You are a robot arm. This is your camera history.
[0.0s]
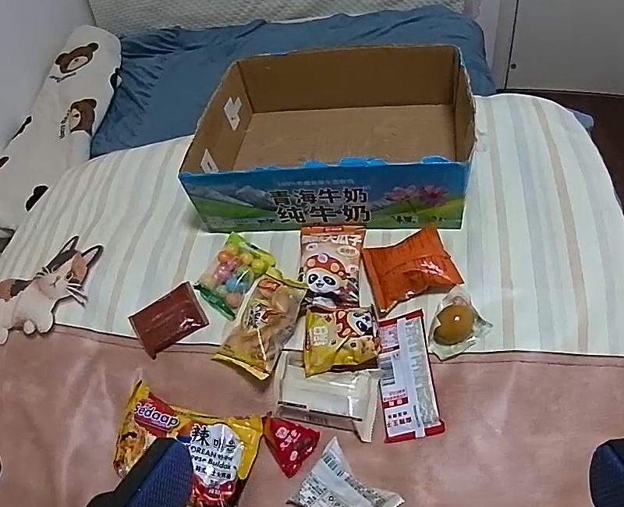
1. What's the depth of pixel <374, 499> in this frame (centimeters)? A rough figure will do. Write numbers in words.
Forty centimetres.
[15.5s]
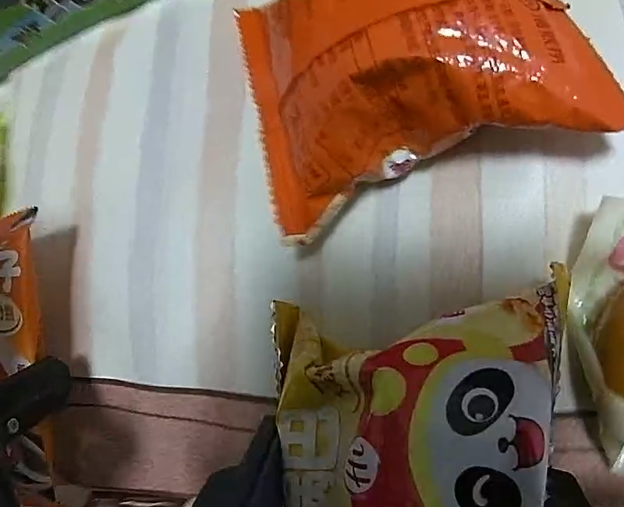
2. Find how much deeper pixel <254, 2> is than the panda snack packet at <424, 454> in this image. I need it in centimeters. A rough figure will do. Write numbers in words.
Eleven centimetres.
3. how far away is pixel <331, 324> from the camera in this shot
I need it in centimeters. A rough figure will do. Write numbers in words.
Sixteen centimetres.
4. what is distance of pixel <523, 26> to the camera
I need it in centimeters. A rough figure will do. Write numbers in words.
Twelve centimetres.
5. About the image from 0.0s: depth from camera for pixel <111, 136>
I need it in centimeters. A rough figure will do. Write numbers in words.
One hundred thirty-one centimetres.
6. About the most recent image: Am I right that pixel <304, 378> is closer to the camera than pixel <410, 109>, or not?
Yep.
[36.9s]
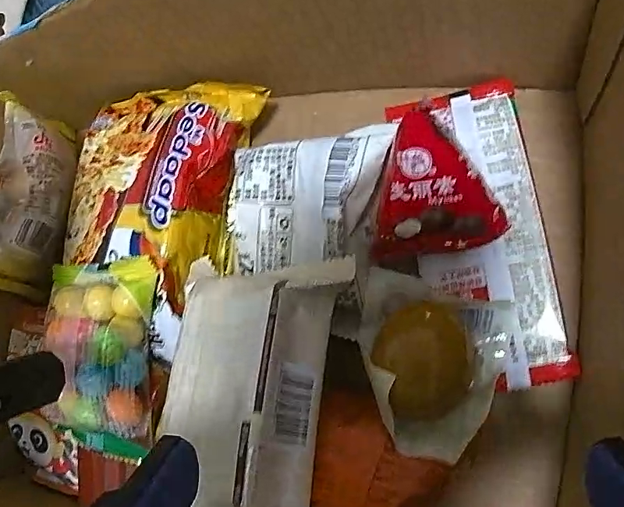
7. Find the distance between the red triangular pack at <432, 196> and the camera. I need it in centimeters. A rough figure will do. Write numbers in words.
Eighteen centimetres.
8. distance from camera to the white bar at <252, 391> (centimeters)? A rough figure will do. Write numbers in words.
Seventeen centimetres.
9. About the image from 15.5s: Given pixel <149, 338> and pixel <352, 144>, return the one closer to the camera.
Pixel <352, 144>.
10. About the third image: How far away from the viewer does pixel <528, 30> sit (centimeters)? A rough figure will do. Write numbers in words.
Seventeen centimetres.
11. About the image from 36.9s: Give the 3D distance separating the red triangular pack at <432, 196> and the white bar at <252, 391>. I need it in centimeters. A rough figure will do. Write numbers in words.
Ten centimetres.
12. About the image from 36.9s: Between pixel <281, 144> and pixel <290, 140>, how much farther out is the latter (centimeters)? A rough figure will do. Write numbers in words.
Four centimetres.
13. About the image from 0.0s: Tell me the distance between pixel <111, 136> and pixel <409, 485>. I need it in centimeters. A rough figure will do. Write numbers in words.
One hundred twenty-seven centimetres.
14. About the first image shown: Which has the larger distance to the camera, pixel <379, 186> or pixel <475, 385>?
Pixel <379, 186>.
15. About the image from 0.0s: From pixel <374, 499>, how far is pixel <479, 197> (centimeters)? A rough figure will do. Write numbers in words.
Thirty-seven centimetres.
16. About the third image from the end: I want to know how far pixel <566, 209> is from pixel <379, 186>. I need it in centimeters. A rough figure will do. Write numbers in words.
Twenty-three centimetres.
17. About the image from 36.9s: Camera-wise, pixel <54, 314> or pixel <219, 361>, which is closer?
Pixel <219, 361>.
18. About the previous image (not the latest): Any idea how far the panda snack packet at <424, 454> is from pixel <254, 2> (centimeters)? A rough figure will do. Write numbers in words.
Nineteen centimetres.
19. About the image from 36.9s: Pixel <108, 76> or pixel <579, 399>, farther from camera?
Pixel <108, 76>.
